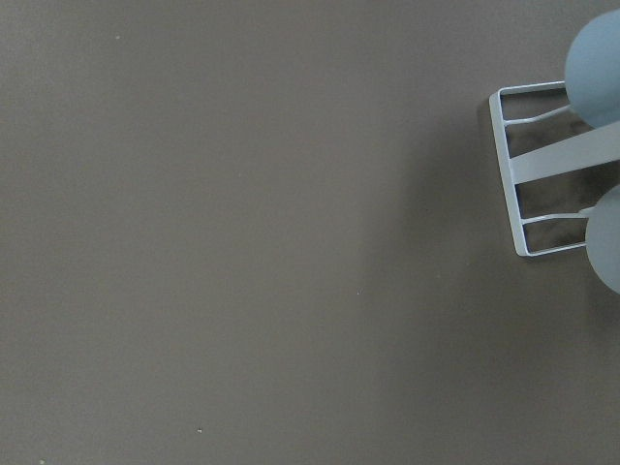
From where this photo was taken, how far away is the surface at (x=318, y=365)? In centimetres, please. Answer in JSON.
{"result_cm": 32.9}
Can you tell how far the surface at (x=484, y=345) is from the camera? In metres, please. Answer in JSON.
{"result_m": 0.345}
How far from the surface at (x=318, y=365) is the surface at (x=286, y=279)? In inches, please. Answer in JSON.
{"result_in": 2.6}
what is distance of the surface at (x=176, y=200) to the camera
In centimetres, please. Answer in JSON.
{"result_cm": 32.4}
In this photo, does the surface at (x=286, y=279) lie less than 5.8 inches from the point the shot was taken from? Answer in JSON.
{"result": false}
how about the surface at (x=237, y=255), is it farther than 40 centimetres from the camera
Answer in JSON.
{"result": false}
